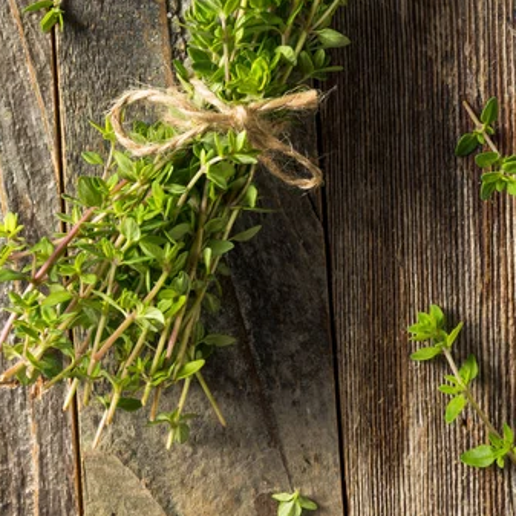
**In the real world, how long is the knot of twine @ (222, 123) in m? Just the number.**
0.048

**What's the distance to the knot of twine @ (222, 123) from the camera position in m? Just the number.**
0.376

